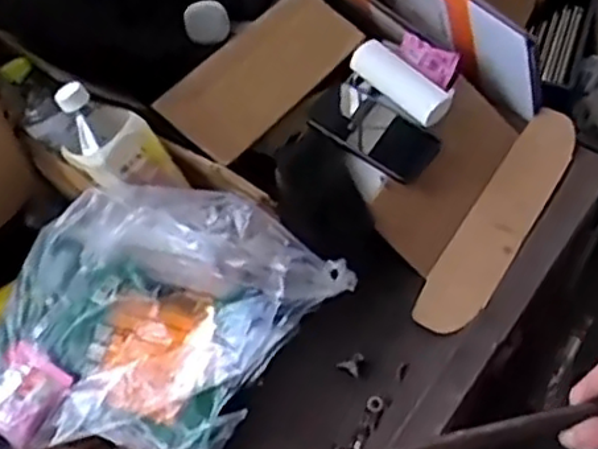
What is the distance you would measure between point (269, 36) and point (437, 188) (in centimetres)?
29.6

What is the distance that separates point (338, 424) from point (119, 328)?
0.847 ft

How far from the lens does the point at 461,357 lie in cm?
85.6

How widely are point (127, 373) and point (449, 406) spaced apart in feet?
1.118

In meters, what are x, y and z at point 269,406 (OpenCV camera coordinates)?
(-0.028, 0.193, 0.840)

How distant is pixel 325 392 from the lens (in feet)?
2.811

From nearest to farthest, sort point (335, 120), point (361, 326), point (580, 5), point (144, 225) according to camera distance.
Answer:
1. point (144, 225)
2. point (361, 326)
3. point (335, 120)
4. point (580, 5)

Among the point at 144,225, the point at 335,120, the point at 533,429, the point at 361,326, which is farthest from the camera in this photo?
the point at 335,120

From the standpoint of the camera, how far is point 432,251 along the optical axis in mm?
919

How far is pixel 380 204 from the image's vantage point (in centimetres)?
91.6

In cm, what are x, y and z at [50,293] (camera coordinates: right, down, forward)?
(-25.2, 6.9, 81.6)

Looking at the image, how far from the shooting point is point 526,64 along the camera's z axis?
942 millimetres

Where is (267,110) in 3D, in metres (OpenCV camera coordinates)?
(-0.039, -0.151, 0.992)

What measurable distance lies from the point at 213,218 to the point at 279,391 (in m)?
0.207

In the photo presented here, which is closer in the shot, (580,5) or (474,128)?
(474,128)

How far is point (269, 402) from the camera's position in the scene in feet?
2.755

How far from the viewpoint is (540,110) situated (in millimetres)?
1014

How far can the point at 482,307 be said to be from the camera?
0.905 metres

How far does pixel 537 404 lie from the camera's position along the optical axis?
159.9cm

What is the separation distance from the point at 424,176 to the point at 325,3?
0.305 m

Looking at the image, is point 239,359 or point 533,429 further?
point 239,359

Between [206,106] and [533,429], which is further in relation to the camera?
[206,106]

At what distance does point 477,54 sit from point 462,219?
0.815 ft
